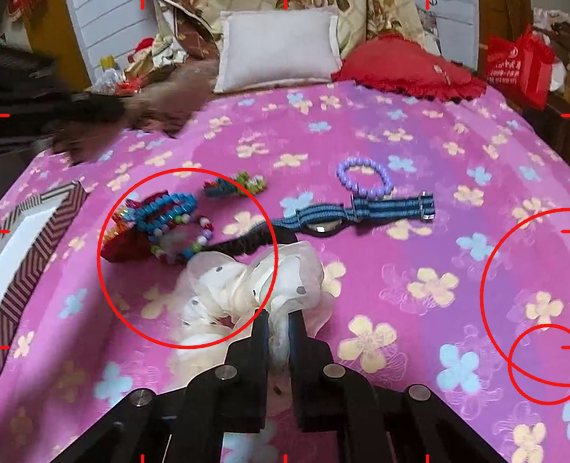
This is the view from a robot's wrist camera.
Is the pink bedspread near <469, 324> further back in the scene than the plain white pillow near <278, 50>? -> no
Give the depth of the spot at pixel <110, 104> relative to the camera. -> 0.137 m
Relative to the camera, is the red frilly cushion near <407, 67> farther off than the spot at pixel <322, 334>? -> yes
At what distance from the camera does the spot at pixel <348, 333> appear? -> 0.177 m
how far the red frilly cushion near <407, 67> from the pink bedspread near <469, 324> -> 0.628 m
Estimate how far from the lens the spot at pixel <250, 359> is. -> 0.083 m
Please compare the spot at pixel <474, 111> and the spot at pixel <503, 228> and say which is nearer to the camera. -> the spot at pixel <503, 228>
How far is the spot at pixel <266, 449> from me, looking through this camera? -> 0.125 m
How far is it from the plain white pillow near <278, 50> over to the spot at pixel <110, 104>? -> 0.793 m
